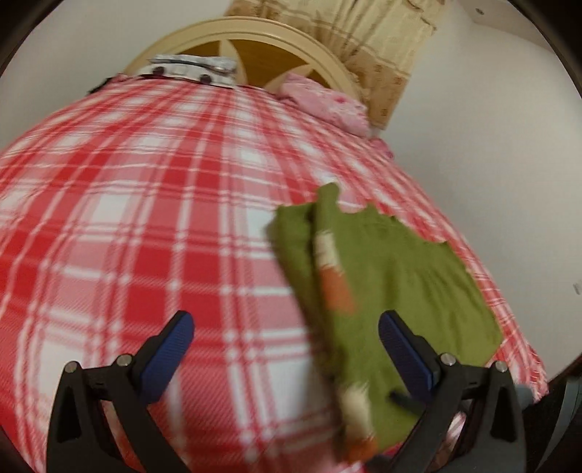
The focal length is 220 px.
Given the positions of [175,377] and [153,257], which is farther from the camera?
[153,257]

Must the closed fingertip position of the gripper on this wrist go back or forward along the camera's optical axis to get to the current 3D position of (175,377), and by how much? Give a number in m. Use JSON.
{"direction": "back", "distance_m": 0.023}

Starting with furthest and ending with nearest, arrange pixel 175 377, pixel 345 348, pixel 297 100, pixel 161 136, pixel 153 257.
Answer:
pixel 297 100
pixel 161 136
pixel 153 257
pixel 345 348
pixel 175 377

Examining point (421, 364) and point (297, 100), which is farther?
point (297, 100)

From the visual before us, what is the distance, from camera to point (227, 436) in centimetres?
9.3

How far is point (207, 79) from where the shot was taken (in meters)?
0.867

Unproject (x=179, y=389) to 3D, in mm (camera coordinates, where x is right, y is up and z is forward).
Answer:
(-63, -84, 103)

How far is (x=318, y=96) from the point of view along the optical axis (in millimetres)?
1054

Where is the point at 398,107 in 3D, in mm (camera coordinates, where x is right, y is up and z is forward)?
(1010, 1245, 1493)

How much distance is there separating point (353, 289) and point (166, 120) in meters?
0.464

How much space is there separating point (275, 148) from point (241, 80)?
1.206 meters

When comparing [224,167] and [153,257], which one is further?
[224,167]

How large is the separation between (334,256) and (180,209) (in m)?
0.154

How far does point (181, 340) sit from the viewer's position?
9.3 centimetres

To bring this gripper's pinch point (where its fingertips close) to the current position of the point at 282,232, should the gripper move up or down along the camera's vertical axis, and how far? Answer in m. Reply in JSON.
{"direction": "up", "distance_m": 0.049}

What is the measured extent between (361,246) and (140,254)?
22.9cm

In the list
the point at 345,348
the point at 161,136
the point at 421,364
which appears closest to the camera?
the point at 421,364

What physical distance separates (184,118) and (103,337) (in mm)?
475

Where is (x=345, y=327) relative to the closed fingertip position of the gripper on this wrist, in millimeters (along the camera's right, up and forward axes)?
(43, -21, 18)

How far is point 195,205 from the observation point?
0.216 m

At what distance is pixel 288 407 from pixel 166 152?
32.9 centimetres

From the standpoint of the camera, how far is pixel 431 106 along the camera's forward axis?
1443 mm

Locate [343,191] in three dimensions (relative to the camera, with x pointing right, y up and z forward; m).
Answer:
(0.110, 0.107, 0.398)

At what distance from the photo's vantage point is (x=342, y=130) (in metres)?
1.068

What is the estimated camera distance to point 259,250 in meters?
0.209

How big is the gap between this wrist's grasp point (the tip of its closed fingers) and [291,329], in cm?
4.5

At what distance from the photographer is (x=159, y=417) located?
0.085m
